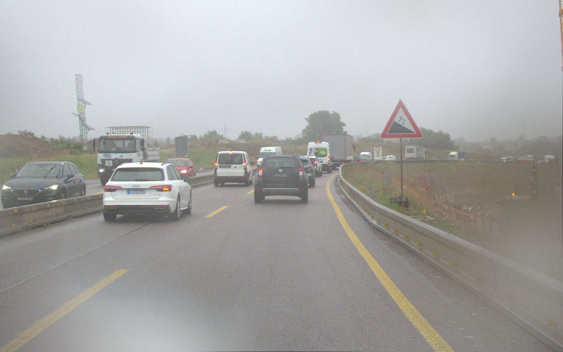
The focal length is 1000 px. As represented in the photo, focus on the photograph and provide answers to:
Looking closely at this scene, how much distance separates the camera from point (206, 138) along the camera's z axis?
2290cm

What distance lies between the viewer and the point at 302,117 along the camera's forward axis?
27.0 m

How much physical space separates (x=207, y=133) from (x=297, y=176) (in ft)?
32.6

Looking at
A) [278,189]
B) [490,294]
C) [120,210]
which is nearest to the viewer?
[490,294]

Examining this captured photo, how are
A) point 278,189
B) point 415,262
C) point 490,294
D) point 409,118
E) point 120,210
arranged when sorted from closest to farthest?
1. point 490,294
2. point 415,262
3. point 120,210
4. point 409,118
5. point 278,189

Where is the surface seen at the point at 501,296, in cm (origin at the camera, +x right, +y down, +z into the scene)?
(225, 125, 1022)

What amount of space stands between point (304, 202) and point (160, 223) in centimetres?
1051

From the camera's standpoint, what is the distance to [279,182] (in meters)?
32.8

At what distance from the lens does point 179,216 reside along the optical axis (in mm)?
22769

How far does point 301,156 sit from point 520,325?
1830 cm

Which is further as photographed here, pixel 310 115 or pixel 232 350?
pixel 310 115

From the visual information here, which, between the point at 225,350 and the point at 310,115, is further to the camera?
the point at 310,115

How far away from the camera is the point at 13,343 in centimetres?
816

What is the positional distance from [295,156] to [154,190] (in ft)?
18.1

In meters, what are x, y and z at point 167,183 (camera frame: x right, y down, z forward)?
(-2.55, 0.25, 22.79)

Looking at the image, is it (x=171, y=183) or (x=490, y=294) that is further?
(x=171, y=183)

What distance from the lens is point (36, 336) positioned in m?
8.59

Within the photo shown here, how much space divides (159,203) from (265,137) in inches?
411

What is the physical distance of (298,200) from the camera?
88.7 feet

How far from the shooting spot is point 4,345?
809cm

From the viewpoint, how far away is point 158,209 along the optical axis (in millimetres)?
22688

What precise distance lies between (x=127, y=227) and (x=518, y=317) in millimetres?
14128

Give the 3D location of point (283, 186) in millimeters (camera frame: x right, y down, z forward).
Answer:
(142, 451, 32771)
